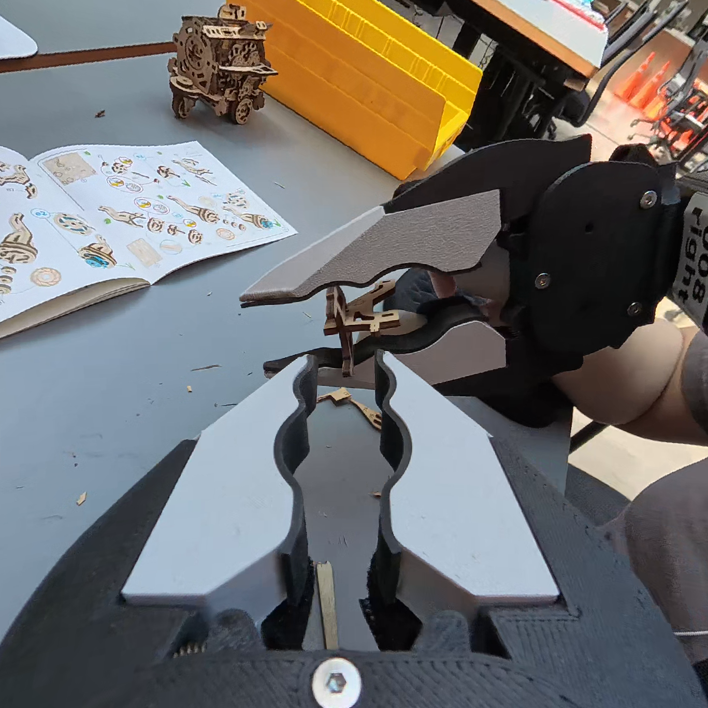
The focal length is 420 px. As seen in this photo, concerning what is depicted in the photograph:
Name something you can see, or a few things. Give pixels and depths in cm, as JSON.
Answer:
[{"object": "open booklet", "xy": [40, 231], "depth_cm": 26.5}, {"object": "assembly", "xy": [358, 317], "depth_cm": 16.5}, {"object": "grey table", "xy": [13, 436], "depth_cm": 20.1}]

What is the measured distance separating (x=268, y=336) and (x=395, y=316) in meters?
0.166

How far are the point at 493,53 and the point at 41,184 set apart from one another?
1984 mm

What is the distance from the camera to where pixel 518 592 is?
0.061 m

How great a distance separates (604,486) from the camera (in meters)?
0.512

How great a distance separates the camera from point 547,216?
153 millimetres

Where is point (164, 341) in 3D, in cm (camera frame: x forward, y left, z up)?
(27.0, 12.1, 0.7)

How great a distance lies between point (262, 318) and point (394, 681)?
0.285 meters

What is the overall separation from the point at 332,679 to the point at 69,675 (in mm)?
35

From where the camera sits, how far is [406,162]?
53.3 centimetres

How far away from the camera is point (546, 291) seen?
164 mm

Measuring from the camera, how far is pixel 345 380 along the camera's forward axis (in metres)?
0.174

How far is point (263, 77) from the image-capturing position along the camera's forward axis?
46.3 cm

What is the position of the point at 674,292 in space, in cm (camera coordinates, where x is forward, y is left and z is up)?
(16.1, -12.0, 2.2)

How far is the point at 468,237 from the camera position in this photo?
6.17 inches
